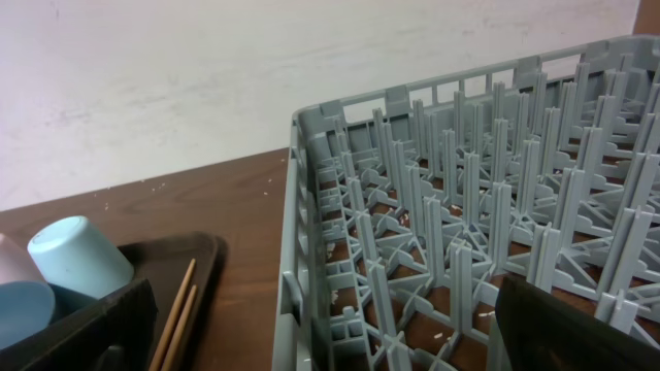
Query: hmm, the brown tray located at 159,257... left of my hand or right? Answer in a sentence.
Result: From the hand's current position, the brown tray located at 159,257 is to the left.
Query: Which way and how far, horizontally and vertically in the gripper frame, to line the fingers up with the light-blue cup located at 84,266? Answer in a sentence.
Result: The in-plane displacement from the gripper axis to the light-blue cup located at 84,266 amounts to 25.2 cm left and 14.8 cm down.
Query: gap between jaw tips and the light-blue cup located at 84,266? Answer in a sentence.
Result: Right now, the light-blue cup located at 84,266 is 35.5 cm from the gripper tips.
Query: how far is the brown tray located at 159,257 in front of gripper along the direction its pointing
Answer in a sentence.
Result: Along the gripper's pointing direction, the brown tray located at 159,257 lies ahead of the fingertips by 26.0 cm.
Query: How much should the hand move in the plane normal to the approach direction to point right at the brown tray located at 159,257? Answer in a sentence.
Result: The alignment correction needed for the brown tray located at 159,257 in the gripper frame is 20.7 cm left and 17.9 cm down.
